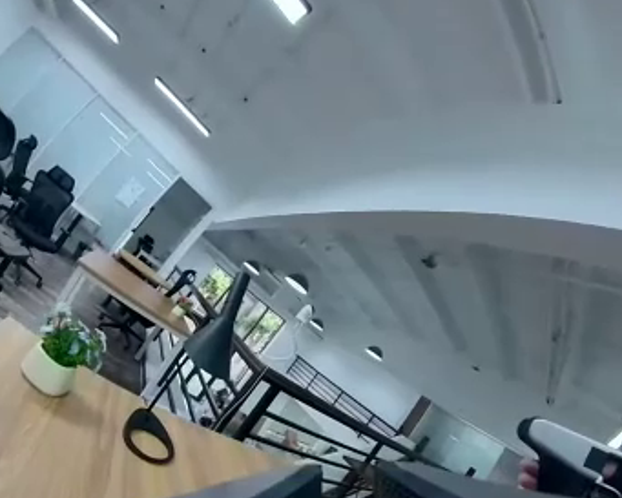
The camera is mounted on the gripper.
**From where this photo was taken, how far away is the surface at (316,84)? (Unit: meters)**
roughly 3.196 m

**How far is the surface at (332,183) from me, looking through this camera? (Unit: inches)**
roughly 109.6 in

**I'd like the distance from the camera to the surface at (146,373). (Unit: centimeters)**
roughly 222.7 cm

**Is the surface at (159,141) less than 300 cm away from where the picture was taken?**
no

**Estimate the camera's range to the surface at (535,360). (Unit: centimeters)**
roughly 323.5 cm

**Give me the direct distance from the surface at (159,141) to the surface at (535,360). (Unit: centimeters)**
roughly 733.2 cm

